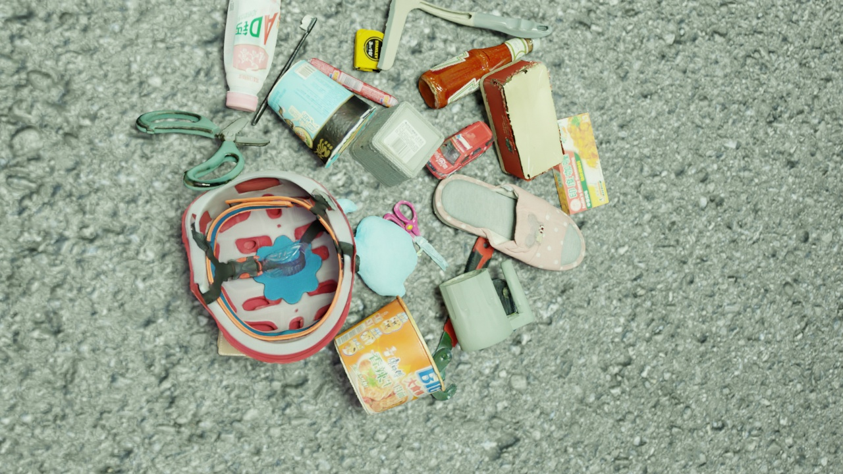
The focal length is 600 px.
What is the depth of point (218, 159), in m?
0.761
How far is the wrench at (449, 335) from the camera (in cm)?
95.1
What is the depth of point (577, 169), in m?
0.989
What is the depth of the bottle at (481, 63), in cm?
92.7
